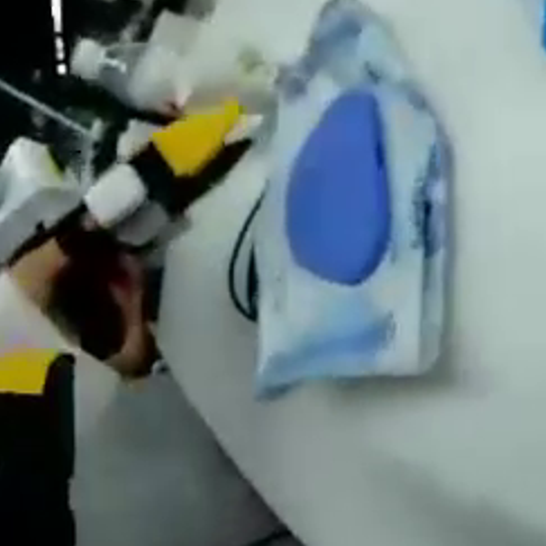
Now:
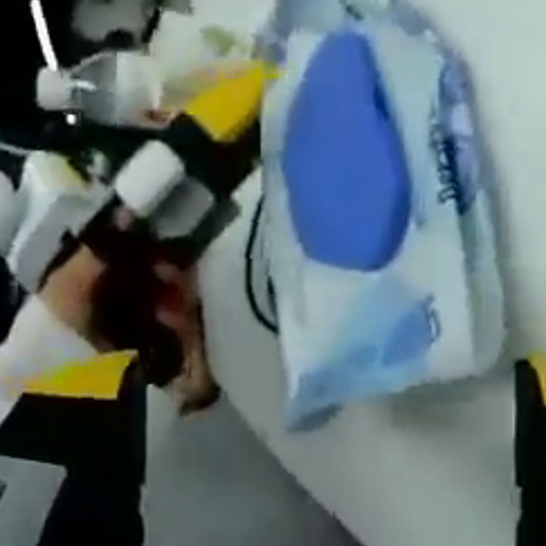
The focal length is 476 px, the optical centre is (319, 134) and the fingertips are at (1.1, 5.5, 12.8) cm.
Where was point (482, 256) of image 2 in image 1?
[434, 293]
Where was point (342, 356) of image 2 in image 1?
[309, 345]
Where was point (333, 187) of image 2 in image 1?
[329, 213]
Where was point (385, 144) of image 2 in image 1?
[377, 189]
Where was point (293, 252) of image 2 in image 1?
[281, 254]
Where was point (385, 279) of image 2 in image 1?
[356, 293]
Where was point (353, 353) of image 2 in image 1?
[319, 344]
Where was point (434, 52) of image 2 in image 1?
[430, 130]
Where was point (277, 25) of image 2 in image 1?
[306, 64]
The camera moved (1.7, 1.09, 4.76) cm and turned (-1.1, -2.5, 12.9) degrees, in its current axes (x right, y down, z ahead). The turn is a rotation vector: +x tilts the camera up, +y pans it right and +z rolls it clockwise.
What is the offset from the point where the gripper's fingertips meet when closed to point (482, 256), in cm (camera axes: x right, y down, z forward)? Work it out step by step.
Same point in image 1: (434, 293)
Lens distortion: too large to triangulate
Depth ≈ 12.1 cm
Right of the camera ≈ 4.4 cm
Down from the camera ≈ 3.3 cm
From the fingertips = (right, down, depth) - fingertips = (4.4, 3.3, 12.1) - (1.1, 5.5, 12.8) = (3.3, -2.2, -0.7) cm
Between the fingers? no
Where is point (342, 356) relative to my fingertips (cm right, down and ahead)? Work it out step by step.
Same point in image 1: (309, 345)
Lens distortion: large, but it has little effect on this depth
Without the rotation = (309, 345) rotated by (1.1, 2.5, -12.9) degrees = (376, 329)
Shift in x = 376 - 342 = 34 px
Pixels from centre = 376 - 319 = 57 px
Depth = (focal length · move right - pixels from centre · move ahead) / shift = (476 · 1.7 - 57 · 4.76) / 34 = (809.2 - 271.32) / 34 = 537.88 / 34 = 15.8 cm
Right of the camera ≈ 0.8 cm
Down from the camera ≈ 8.0 cm
From the fingertips = (right, down, depth) - fingertips = (0.8, 8.0, 15.8) - (1.1, 5.5, 12.8) = (-0.3, 2.5, 3.0) cm
Between the fingers? no
